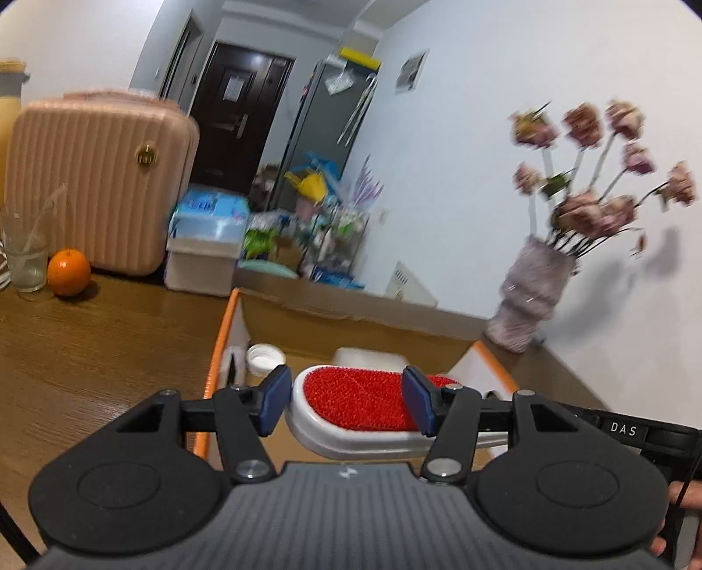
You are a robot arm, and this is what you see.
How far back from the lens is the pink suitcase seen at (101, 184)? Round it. Approximately 12 inches
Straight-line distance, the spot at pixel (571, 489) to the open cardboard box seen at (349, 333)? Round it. Approximately 14 inches
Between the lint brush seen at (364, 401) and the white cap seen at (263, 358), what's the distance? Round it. Approximately 9 inches
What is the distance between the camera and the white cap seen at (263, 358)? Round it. Approximately 13 inches
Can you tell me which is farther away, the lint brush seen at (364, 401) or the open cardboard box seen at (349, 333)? The open cardboard box
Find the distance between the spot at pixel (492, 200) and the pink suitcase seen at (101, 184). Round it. Approximately 46 inches
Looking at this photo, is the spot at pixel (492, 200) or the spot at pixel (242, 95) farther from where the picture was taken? The spot at pixel (242, 95)
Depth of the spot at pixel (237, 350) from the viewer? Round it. Approximately 12 inches
